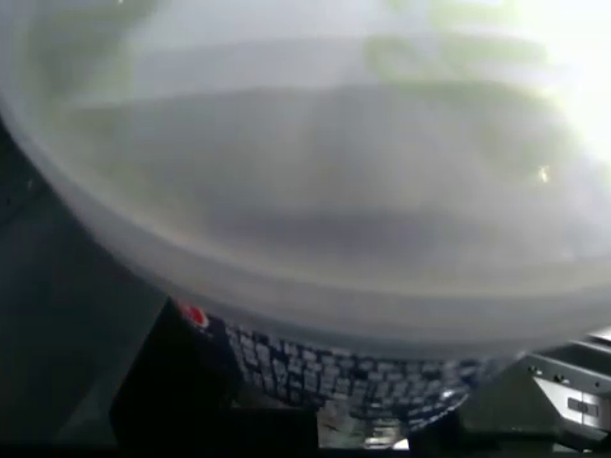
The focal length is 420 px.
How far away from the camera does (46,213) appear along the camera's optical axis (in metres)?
0.353

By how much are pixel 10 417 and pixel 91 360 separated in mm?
57

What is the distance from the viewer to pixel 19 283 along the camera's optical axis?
1.012 feet

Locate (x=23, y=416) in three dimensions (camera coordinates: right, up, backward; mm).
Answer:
(-182, -121, -253)

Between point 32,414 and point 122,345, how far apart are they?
0.223ft

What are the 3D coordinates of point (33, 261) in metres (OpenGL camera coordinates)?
(-0.221, -0.026, -0.322)

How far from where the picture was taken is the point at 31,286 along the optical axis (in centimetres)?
30.8

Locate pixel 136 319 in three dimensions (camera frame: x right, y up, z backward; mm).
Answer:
(-126, -68, -302)

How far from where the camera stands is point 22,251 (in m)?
0.326

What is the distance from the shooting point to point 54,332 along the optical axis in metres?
0.289

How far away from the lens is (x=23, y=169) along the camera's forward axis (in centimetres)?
34.2

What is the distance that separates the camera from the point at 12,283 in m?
0.308

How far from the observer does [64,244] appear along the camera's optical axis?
1.097 feet

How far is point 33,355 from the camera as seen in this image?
0.909 feet
